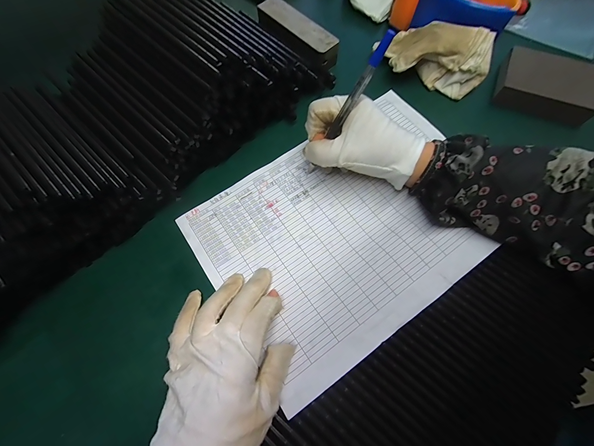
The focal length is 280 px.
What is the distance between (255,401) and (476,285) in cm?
20.8

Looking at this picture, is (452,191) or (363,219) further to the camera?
(363,219)

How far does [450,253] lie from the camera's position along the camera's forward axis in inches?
10.12

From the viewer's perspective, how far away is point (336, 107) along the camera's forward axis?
0.248m

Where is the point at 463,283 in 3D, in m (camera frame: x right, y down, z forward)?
(0.150, 0.054, 0.251)

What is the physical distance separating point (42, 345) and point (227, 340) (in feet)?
0.613

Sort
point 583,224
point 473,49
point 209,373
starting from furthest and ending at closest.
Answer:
point 473,49, point 583,224, point 209,373

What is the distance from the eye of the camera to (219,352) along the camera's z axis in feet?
0.661

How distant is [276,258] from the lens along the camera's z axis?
26.9 cm

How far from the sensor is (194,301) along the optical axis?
0.815ft

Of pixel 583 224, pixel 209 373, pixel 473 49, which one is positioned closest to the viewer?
pixel 209 373

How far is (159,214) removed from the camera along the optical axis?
290 mm

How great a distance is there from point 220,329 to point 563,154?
301mm

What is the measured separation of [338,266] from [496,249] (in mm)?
147

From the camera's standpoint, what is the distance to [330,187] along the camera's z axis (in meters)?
0.295

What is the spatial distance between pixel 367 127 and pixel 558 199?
6.29 inches

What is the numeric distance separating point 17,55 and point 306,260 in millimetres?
464

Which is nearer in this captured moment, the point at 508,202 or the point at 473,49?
the point at 508,202

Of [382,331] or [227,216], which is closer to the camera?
[382,331]

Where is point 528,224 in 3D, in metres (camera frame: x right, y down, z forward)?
(0.190, 0.001, 0.229)

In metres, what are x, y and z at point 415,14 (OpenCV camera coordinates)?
(0.147, -0.259, 0.347)

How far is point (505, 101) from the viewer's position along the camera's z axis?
31.9 centimetres

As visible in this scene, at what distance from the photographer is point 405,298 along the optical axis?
24.1 cm
